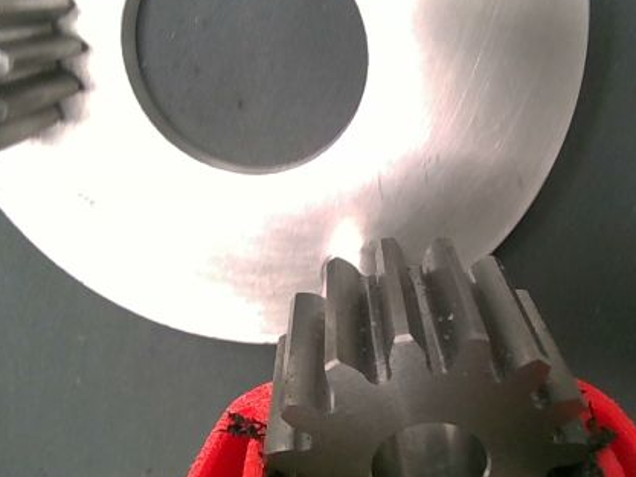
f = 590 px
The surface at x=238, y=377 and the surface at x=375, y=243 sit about 0.058 m from each other.
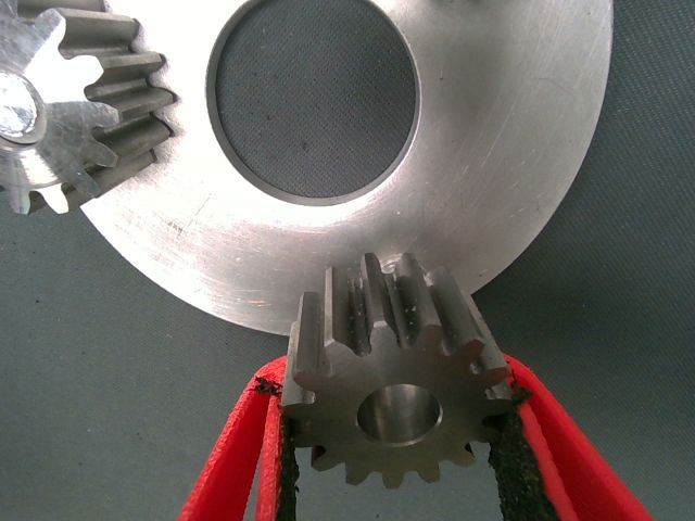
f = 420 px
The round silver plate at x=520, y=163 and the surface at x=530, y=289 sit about 0.044 m from each other.
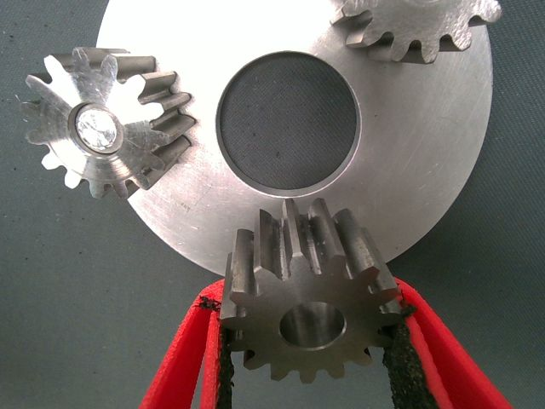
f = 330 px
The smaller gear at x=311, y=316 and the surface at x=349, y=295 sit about 0.017 m from each other.
